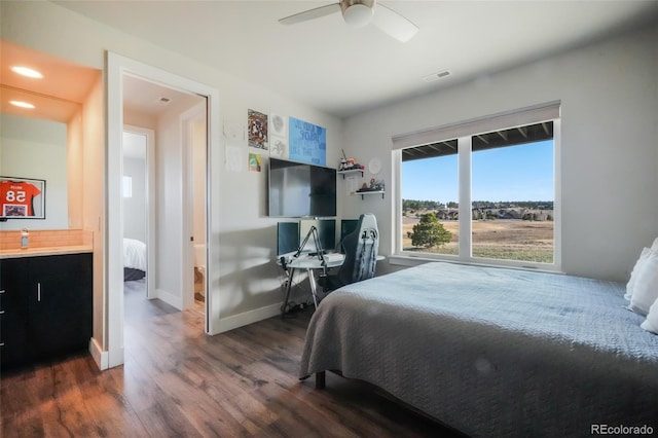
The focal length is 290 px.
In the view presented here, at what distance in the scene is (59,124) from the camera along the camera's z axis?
2.69 meters

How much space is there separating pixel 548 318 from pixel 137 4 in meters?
3.03

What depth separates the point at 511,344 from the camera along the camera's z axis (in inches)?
45.4

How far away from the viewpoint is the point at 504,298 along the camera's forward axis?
5.46 feet

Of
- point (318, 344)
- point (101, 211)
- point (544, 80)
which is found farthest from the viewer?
point (544, 80)

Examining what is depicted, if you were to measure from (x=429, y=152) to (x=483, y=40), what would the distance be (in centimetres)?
135

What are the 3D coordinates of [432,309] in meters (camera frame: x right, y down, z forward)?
(0.52, 0.46, 1.45)

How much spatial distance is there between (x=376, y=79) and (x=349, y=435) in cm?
299

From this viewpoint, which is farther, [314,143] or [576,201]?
[314,143]

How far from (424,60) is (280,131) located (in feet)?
5.46

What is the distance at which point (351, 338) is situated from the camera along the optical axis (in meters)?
1.64

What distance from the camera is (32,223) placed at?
245cm

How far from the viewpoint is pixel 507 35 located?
2.23 metres

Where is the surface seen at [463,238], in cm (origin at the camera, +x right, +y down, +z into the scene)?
(149, 21, 317)

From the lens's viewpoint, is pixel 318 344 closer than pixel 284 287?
Yes

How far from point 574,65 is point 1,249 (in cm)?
493

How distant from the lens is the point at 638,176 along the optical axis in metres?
2.18

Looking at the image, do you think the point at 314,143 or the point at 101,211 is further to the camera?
the point at 314,143

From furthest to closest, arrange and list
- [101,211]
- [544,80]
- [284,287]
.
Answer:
[284,287]
[544,80]
[101,211]

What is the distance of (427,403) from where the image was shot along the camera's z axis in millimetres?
1332

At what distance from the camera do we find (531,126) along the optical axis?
9.11 feet

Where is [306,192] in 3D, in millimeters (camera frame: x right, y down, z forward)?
(-273, -323, 3520)

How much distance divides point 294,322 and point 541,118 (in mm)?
3124
